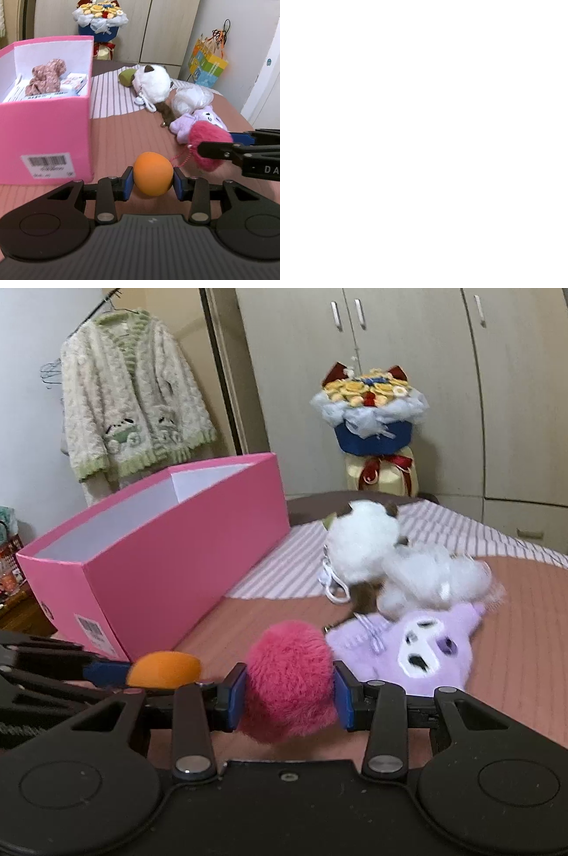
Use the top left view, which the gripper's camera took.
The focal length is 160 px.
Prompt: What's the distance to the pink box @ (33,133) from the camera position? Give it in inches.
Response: 4.2 in

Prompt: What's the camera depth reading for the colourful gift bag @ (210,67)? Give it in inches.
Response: 27.1 in

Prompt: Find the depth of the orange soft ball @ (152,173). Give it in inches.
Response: 5.1 in

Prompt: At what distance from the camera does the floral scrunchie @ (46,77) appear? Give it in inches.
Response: 9.9 in

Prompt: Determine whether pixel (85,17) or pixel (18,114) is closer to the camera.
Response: pixel (18,114)

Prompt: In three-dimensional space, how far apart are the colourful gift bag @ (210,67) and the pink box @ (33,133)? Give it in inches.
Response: 31.9 in

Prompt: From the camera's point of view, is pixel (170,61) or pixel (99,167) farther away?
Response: pixel (170,61)

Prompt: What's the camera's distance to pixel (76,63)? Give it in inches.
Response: 12.6 in

